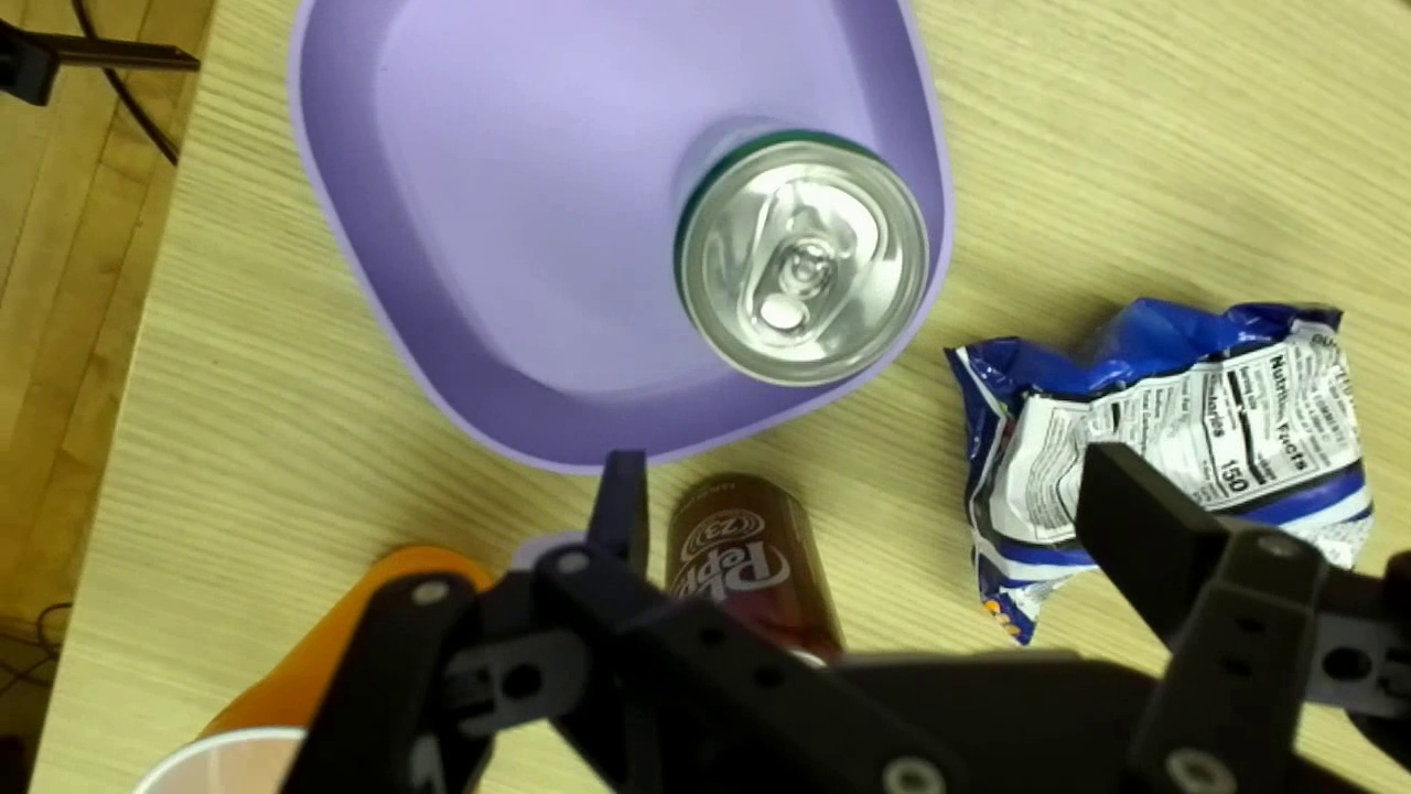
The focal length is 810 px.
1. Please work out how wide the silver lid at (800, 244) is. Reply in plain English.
The breadth of the silver lid at (800, 244) is about 0.053 m.
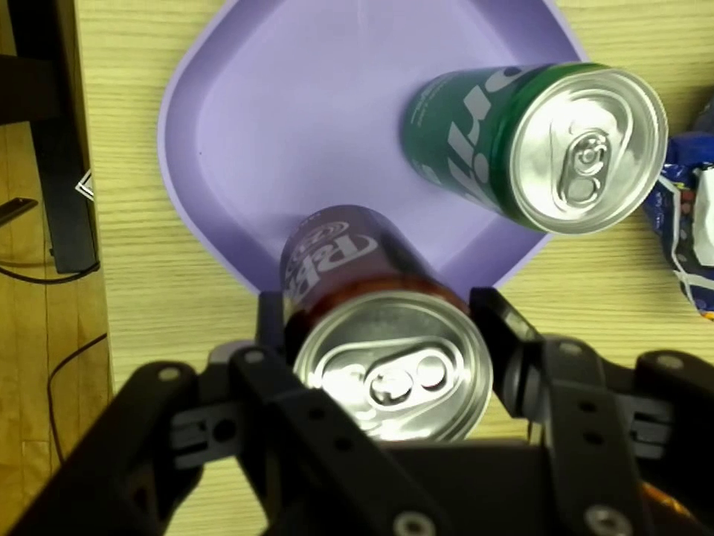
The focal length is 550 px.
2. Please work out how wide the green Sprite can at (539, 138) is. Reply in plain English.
The breadth of the green Sprite can at (539, 138) is about 0.053 m.
